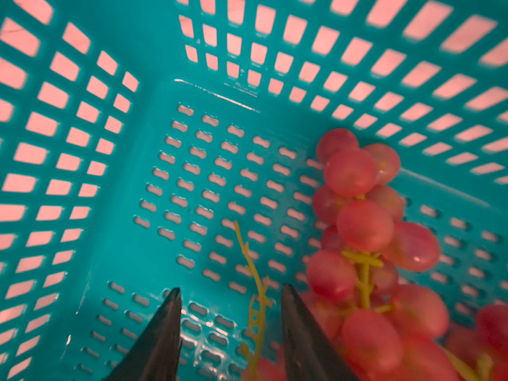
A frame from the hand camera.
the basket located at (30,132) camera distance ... 7 cm.
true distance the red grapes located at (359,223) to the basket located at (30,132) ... 12 cm.
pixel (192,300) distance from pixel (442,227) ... 14 cm.
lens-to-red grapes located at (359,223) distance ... 8 cm.
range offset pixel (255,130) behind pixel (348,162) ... 3 cm.
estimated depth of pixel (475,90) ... 8 cm.
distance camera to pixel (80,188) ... 9 cm.
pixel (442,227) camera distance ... 12 cm.
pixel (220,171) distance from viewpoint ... 12 cm.
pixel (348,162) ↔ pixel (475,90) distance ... 4 cm.
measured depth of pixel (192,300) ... 11 cm.
